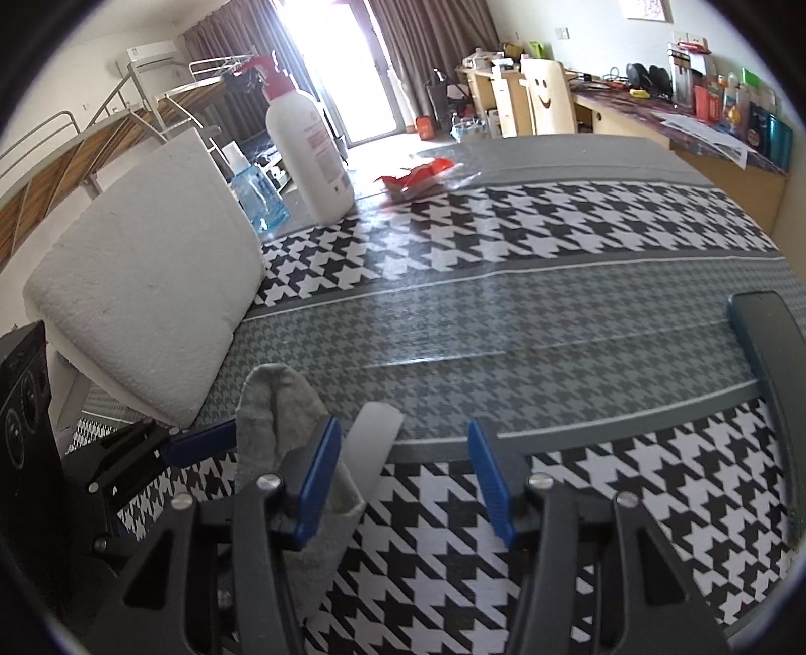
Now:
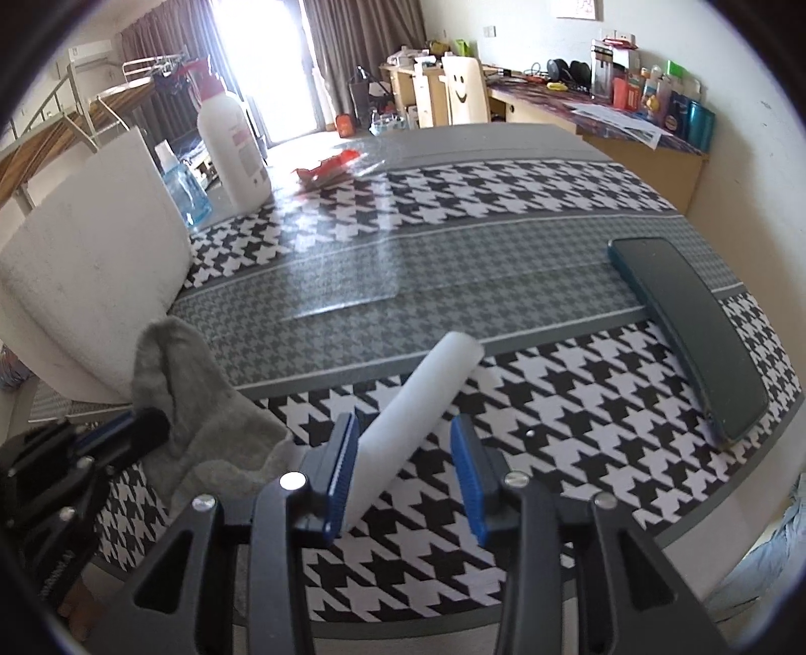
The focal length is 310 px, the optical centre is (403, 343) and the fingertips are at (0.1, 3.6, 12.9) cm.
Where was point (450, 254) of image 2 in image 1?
[566, 300]
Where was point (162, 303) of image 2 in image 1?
[228, 322]
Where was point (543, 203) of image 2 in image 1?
[658, 238]
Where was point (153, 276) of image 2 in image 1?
[217, 295]
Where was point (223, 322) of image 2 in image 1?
[297, 356]
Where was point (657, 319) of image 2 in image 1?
[768, 396]
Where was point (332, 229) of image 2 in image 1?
[426, 253]
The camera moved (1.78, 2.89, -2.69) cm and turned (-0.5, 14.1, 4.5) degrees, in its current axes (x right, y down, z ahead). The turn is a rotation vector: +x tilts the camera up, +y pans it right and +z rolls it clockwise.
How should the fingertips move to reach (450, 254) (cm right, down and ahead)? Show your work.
In image 1: (566, 300)
Lens distortion: significant, but it mostly cancels in the depth
With the camera's turn undone = (566, 300) rotated by (0.5, -14.1, -4.5) degrees = (475, 292)
Parallax in y = 292 - 254 = 38 px
Pixels from centre = 292 - 343 = -51 px
Depth = (focal length * move down - pixels from centre * move ahead) / parallax = (310 * 2.89 - (-51) * (-2.69)) / 38 = (895.9 - 137.19) / 38 = 758.71 / 38 = 20.0 cm
Right of the camera ≈ 3.1 cm
Down from the camera ≈ -6.0 cm
From the fingertips = (right, down, depth) - fingertips = (3.1, -6.0, 20.0) - (0.1, 3.6, 12.9) = (3.0, -9.6, 7.1) cm
Would closing now pinch that exact spot? no
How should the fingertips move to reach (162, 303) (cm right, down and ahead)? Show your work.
In image 1: (228, 322)
Lens distortion: too large to triangulate
Depth ≈ 20.5 cm
Right of the camera ≈ -20.8 cm
Down from the camera ≈ -3.4 cm
From the fingertips = (right, down, depth) - fingertips = (-20.8, -3.4, 20.5) - (0.1, 3.6, 12.9) = (-20.9, -7.0, 7.6) cm
Would closing now pinch that exact spot? no
